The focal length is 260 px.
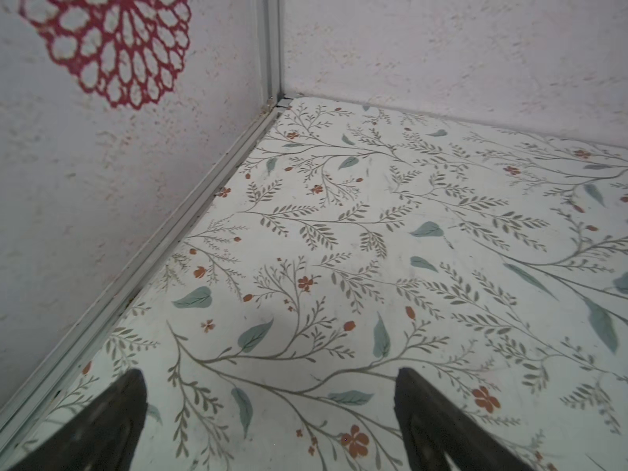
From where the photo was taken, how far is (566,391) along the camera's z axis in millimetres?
200

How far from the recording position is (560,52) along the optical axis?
1.195 ft

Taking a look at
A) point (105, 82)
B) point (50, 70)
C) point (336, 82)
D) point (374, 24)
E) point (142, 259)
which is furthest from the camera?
point (336, 82)

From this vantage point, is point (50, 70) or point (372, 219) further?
point (372, 219)

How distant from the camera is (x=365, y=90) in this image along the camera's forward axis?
446 mm

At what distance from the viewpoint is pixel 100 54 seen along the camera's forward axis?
0.636ft

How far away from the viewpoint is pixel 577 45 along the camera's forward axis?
14.05 inches

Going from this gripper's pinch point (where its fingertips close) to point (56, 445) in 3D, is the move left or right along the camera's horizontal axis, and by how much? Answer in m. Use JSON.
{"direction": "left", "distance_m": 0.046}

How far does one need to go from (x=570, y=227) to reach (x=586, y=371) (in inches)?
5.25

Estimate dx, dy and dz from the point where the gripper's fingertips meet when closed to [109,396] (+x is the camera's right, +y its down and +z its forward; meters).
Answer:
(-0.046, -0.005, -0.022)

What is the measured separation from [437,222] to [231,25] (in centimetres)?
34.6

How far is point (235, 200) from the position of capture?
28.4 centimetres

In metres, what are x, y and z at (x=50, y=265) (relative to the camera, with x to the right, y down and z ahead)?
(-0.231, 0.025, 0.198)

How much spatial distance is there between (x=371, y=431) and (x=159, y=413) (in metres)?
0.139

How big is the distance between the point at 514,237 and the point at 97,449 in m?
0.325

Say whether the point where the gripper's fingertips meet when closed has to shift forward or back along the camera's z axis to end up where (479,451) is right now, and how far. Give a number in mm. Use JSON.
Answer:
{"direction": "back", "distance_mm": 28}

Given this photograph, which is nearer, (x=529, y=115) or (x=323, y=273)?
(x=323, y=273)

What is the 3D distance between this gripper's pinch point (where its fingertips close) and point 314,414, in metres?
0.103

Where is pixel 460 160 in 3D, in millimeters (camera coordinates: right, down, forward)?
(170, -83, 341)

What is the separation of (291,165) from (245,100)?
0.579 feet

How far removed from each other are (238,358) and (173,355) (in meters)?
0.050

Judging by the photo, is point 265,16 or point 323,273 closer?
point 323,273

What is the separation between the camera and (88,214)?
218 mm

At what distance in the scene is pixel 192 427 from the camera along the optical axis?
0.533 feet

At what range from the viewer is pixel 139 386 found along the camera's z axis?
8.3 centimetres

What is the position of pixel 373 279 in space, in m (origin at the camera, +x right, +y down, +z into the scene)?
(0.049, 0.036, 0.239)

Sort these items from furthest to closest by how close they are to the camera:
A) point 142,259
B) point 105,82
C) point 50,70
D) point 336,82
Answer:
point 336,82 > point 142,259 > point 105,82 > point 50,70
